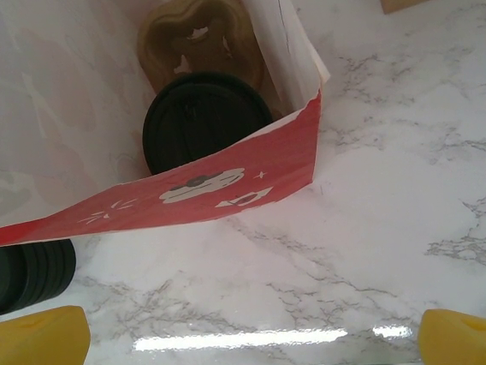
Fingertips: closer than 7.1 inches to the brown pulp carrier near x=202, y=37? No.
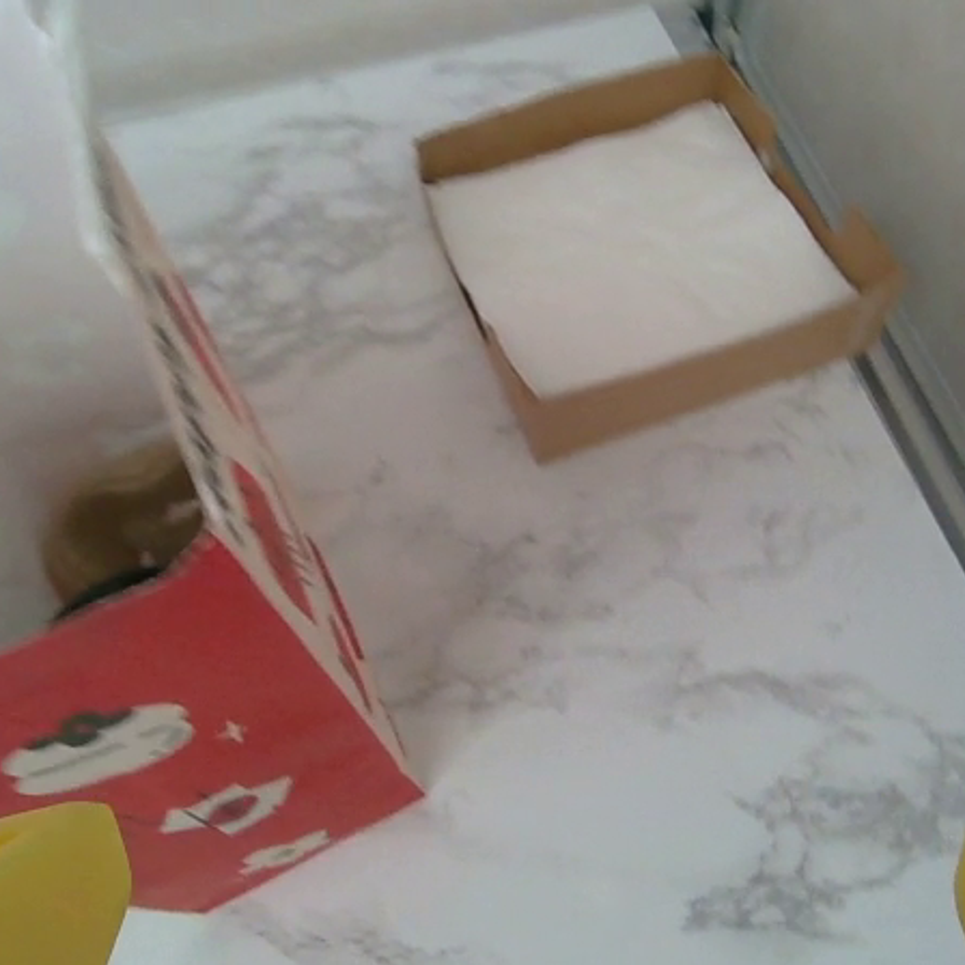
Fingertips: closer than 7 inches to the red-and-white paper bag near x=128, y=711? Yes.
